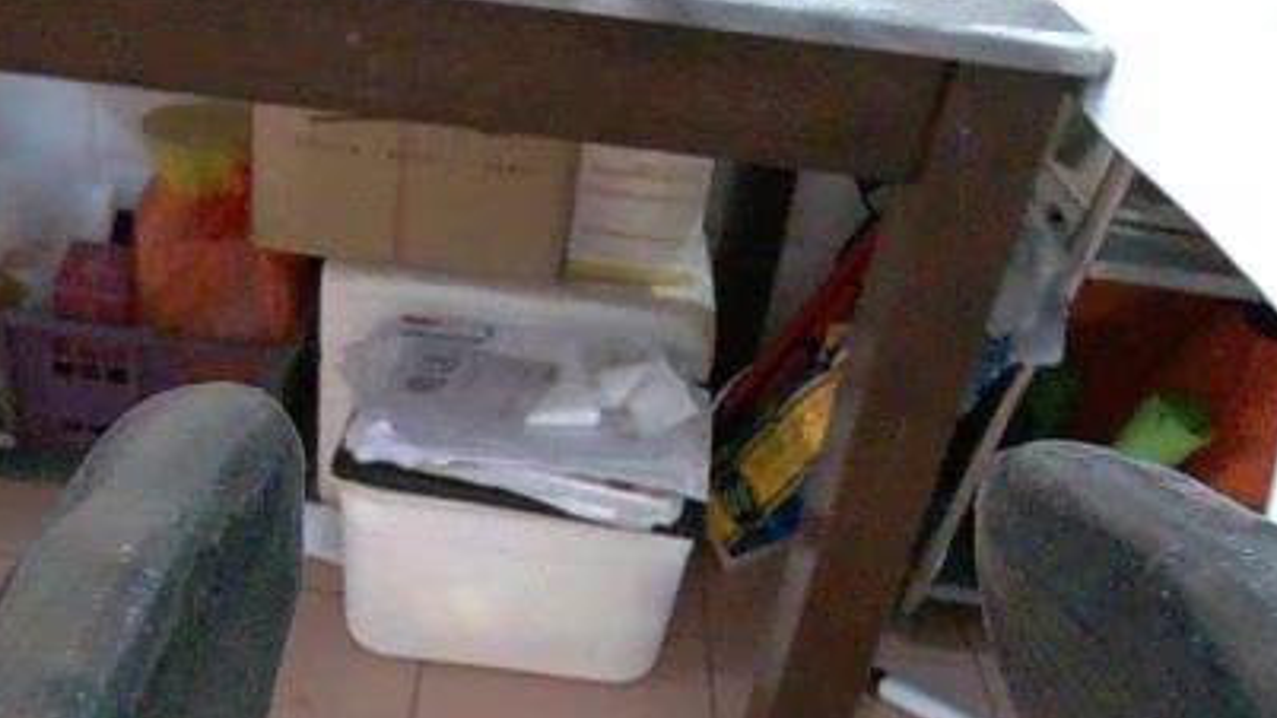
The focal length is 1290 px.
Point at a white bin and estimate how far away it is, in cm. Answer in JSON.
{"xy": [509, 528], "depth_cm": 107.5}
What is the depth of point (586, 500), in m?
1.048
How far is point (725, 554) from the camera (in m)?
1.305
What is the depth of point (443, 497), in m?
1.060
